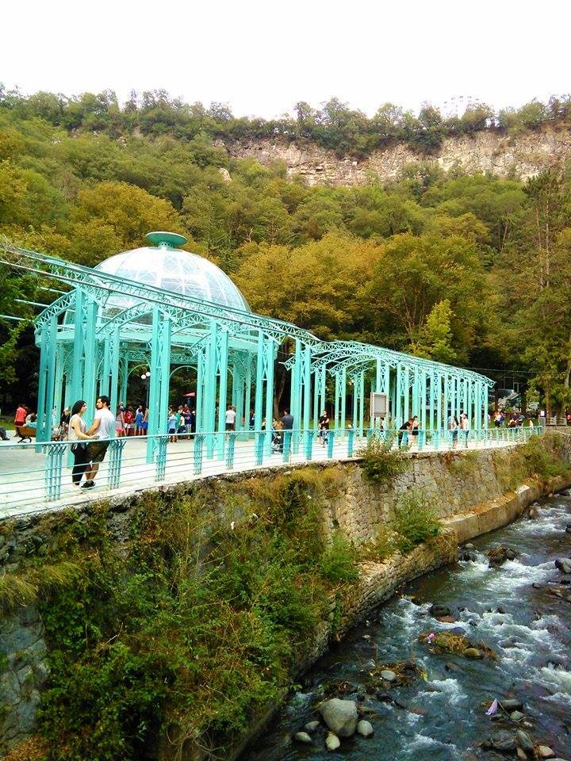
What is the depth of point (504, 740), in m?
7.17
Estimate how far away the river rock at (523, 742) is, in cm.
715.6
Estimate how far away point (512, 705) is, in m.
7.98
